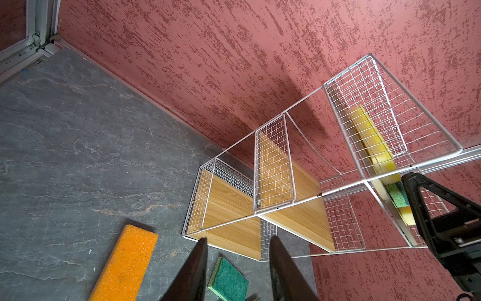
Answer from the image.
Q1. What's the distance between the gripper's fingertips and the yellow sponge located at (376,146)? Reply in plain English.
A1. The gap from the gripper tips to the yellow sponge located at (376,146) is around 25.6 centimetres.

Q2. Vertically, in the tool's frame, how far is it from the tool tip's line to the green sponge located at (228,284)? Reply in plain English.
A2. In end-effector coordinates, the vertical delta from the gripper's pointing axis to the green sponge located at (228,284) is 40.2 centimetres down.

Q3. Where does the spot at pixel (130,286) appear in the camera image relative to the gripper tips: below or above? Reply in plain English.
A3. The spot at pixel (130,286) appears below the gripper tips in the camera image.

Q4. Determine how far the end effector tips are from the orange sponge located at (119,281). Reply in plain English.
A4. Right now, the orange sponge located at (119,281) is 33.3 centimetres from the gripper tips.

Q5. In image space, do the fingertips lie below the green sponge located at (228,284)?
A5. No.

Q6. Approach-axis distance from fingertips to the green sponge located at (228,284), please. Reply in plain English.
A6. The approach-axis offset between the TCP and the green sponge located at (228,284) is 18.4 centimetres.

